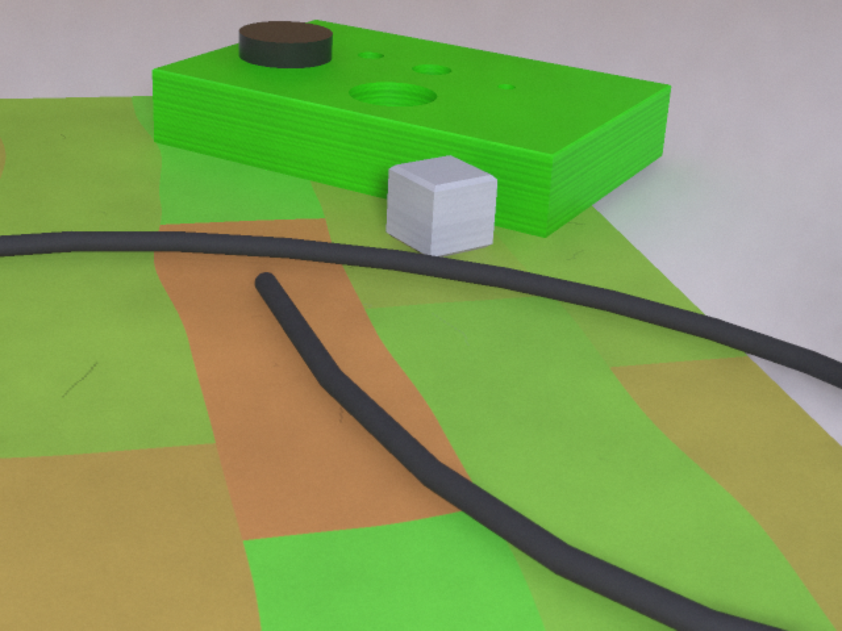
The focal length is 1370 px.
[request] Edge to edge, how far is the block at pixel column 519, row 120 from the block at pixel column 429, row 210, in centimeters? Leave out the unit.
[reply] 0.7
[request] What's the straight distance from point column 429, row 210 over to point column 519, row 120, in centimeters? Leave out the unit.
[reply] 5.6
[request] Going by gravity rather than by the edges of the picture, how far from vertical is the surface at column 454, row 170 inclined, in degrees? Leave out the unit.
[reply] 90
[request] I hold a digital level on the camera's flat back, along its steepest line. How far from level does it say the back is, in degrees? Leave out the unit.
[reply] 65
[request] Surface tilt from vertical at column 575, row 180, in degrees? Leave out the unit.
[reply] 0
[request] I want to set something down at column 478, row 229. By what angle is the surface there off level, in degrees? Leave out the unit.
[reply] 90
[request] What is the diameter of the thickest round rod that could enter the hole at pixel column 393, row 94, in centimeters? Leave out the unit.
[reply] 2.6
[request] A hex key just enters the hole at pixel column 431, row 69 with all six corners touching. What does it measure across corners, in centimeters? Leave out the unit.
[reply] 1.3
